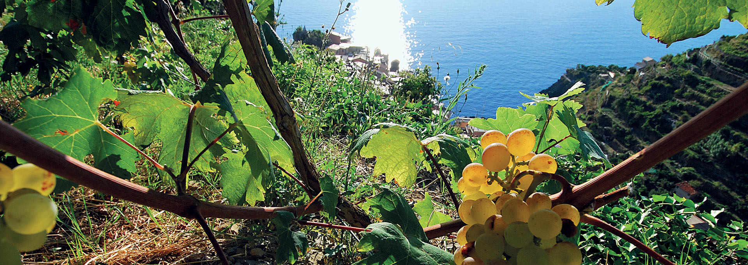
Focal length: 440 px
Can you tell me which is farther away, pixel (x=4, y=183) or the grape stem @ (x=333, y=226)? the grape stem @ (x=333, y=226)
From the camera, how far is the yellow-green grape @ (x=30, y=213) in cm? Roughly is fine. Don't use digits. fifteen centimetres
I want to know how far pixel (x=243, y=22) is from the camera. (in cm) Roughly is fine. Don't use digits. thirty-one centimetres
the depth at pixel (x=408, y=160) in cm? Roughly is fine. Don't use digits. forty-five centimetres
